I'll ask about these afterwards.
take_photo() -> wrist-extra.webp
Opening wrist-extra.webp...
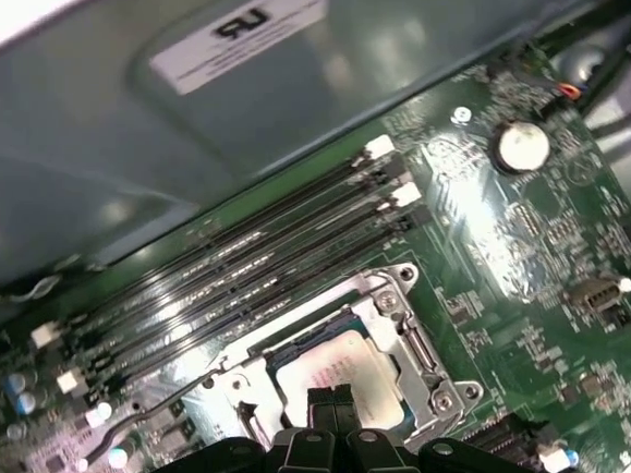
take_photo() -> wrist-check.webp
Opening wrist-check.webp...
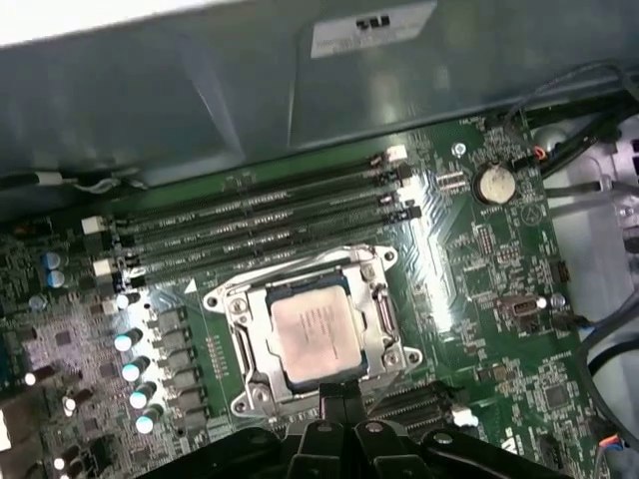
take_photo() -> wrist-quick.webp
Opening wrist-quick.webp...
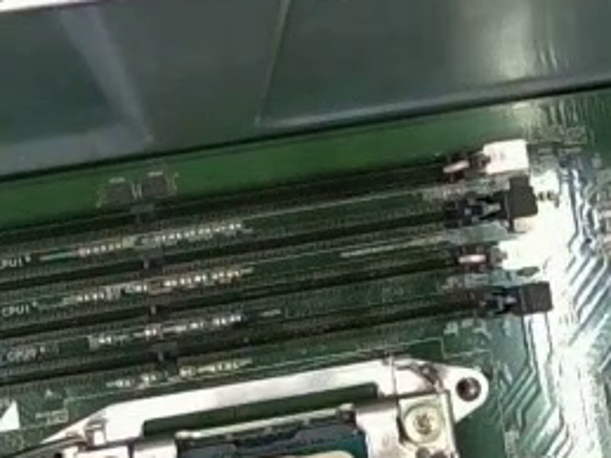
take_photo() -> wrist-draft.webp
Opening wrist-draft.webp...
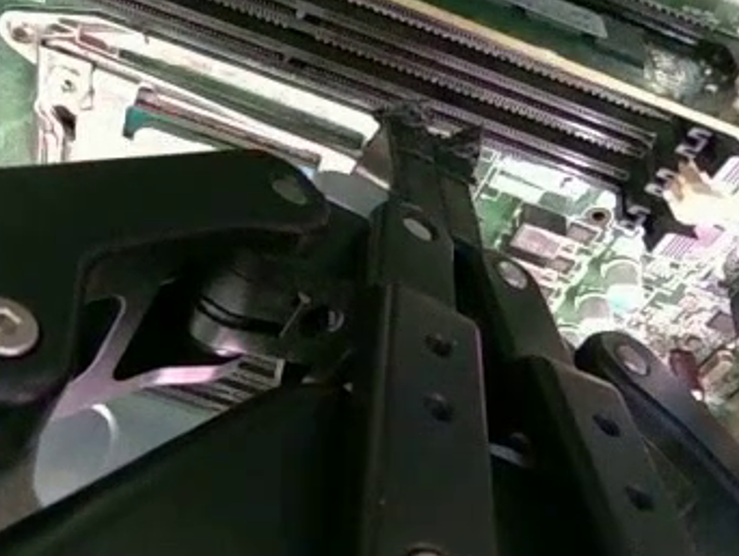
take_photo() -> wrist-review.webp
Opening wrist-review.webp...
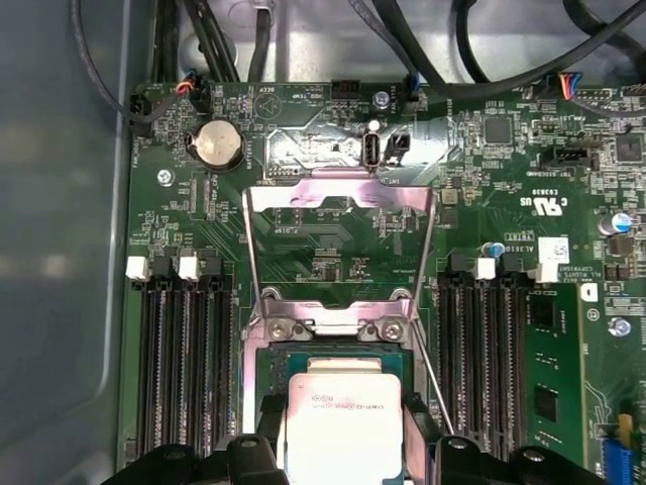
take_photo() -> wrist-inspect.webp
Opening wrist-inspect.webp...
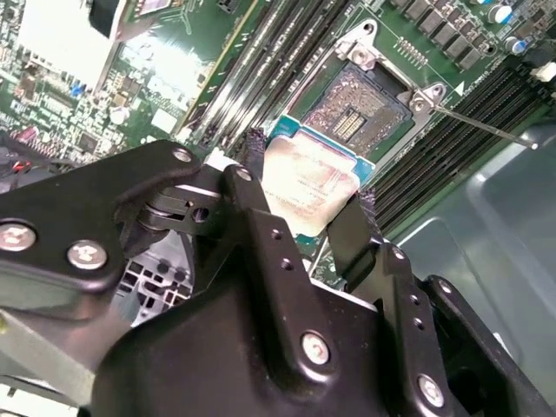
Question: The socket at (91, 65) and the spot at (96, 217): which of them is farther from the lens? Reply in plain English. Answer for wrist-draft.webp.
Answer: Looking at the socket at (91, 65) and the spot at (96, 217), the one further back is the socket at (91, 65).

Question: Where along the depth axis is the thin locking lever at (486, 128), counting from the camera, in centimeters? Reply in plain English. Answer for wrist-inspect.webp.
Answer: Along the camera's viewing axis, the thin locking lever at (486, 128) is 16.3cm out.

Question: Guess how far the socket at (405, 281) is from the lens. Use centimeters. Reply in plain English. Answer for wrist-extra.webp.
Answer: From the lens, the socket at (405, 281) is about 17.9cm away.

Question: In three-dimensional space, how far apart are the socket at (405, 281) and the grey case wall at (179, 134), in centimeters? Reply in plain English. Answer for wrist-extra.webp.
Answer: The straight-line distance between the socket at (405, 281) and the grey case wall at (179, 134) is 11.5cm.

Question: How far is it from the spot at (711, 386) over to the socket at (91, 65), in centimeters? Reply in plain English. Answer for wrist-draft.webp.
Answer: The 3D distance between the spot at (711, 386) and the socket at (91, 65) comes to 16.5cm.

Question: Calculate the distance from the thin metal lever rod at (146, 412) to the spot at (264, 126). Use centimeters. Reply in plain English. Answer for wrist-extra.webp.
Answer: Measured in 3D, the distance from the thin metal lever rod at (146, 412) to the spot at (264, 126) is 13.1cm.

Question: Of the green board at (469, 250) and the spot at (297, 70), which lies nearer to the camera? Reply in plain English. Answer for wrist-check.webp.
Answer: Between the green board at (469, 250) and the spot at (297, 70), the one that comes first in depth is the spot at (297, 70).

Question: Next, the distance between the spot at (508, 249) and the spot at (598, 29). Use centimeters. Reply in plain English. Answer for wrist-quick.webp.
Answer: The straight-line distance between the spot at (508, 249) and the spot at (598, 29) is 6.4cm.

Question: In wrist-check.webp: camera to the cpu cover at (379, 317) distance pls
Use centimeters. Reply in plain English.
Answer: The cpu cover at (379, 317) sits 20.4cm from the camera.

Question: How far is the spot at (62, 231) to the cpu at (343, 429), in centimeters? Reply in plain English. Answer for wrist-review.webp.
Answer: A straight line from the spot at (62, 231) to the cpu at (343, 429) would be 12.2cm long.

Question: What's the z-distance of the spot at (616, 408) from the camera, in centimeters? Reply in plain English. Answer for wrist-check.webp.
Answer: The depth at the spot at (616, 408) is 23.7cm.

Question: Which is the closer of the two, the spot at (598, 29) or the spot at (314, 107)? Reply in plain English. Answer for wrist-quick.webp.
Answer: Of the spot at (598, 29) and the spot at (314, 107), the shallower in depth is the spot at (598, 29).

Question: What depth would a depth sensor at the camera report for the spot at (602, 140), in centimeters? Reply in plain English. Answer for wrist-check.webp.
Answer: Measured from the camera, the spot at (602, 140) is 24.1cm away.

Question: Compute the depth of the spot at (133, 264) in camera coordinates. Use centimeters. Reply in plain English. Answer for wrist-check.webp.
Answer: Measured from the camera, the spot at (133, 264) is 19.1cm away.

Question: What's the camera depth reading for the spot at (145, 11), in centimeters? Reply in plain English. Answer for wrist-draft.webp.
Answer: From the look of it, the spot at (145, 11) is 15.9cm from the camera.

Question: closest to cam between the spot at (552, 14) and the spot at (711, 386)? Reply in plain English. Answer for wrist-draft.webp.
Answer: Out of the spot at (552, 14) and the spot at (711, 386), closest to the camera is the spot at (552, 14).

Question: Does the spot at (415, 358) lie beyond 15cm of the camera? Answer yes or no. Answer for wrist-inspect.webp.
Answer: No

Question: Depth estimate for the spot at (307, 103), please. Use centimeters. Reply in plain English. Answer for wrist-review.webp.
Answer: From where the picture was taken, the spot at (307, 103) is about 17.9cm away.

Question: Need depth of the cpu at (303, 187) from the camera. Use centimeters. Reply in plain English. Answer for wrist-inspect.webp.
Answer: From where the picture was taken, the cpu at (303, 187) is about 14.6cm away.

